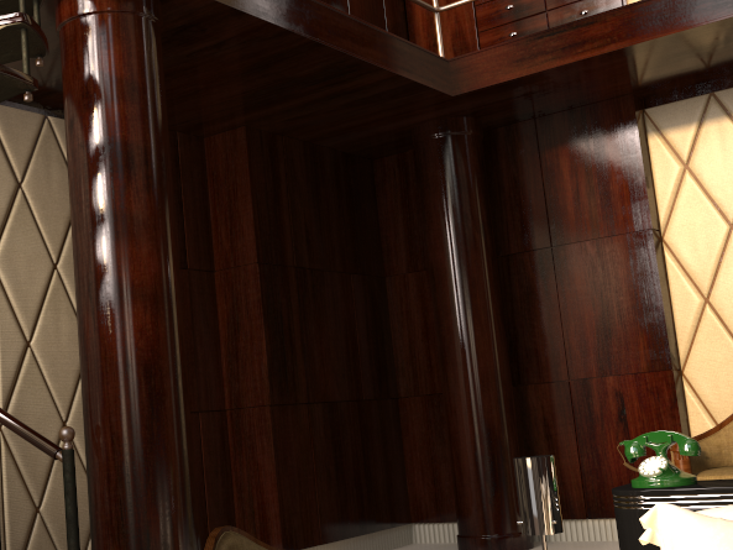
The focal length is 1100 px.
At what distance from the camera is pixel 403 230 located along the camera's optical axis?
5527mm

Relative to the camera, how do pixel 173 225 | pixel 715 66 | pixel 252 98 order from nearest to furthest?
pixel 173 225 < pixel 252 98 < pixel 715 66

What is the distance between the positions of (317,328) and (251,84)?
4.14ft

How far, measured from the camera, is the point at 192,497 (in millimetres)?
3078

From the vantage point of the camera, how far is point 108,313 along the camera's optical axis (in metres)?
3.04

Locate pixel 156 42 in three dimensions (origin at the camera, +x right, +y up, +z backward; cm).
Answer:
(-63, 70, -325)

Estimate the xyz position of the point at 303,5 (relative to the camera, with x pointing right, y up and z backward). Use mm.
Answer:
(-219, 936, -3794)

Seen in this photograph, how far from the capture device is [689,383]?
4.85 metres

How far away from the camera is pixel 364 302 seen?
5350mm

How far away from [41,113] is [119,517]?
6.21ft

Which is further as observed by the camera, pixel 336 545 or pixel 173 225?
pixel 336 545

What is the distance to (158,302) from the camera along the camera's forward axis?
10.1 feet

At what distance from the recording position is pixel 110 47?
10.3ft

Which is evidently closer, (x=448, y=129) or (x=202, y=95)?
(x=202, y=95)

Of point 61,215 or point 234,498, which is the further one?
point 234,498

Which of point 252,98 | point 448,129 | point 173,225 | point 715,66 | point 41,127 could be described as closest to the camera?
point 173,225

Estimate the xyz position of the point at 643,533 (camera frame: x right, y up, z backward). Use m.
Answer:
(0.65, -0.61, -2.66)

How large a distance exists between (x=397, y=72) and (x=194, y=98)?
803 millimetres

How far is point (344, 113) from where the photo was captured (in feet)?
15.6

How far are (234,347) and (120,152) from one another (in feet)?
5.74

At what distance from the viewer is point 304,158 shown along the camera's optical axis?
5.10 m

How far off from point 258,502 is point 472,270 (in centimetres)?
138

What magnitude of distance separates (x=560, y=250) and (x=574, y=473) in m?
1.00
